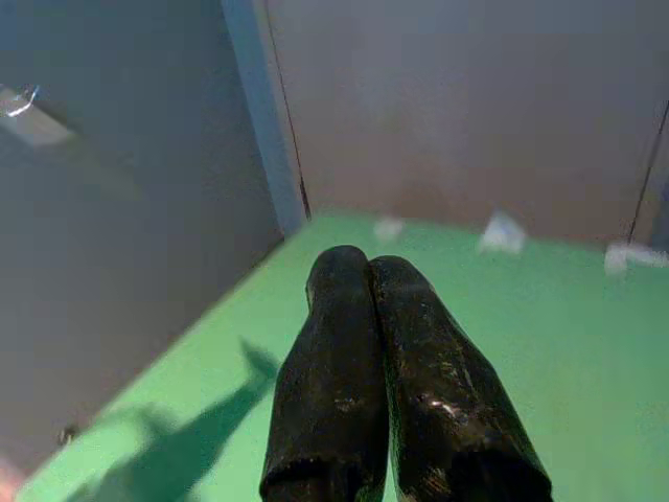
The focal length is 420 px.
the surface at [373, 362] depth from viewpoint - 62 millimeters
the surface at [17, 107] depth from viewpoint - 681 millimeters
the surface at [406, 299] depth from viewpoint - 74 millimeters
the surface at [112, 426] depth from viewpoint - 336 millimeters
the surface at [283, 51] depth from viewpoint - 1065 millimeters
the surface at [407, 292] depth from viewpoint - 76 millimeters
